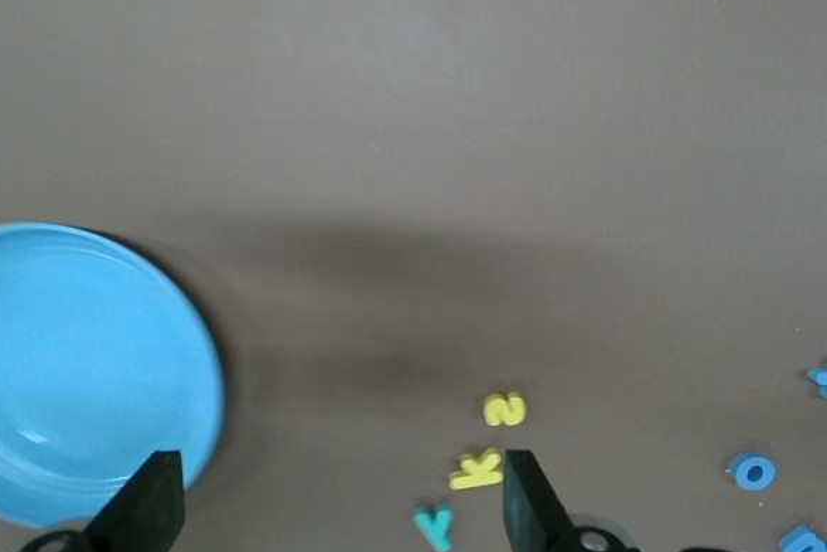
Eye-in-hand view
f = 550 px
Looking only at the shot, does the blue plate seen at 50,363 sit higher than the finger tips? Yes.
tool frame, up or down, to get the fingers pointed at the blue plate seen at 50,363 The gripper should go down.
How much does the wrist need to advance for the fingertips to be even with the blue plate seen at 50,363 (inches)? 7.0 inches or so.
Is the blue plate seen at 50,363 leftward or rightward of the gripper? left
